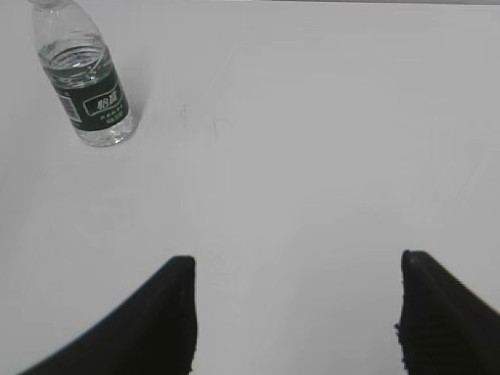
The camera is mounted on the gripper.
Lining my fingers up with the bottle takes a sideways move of 18.0 cm left.
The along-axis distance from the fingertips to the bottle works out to 32.8 cm.
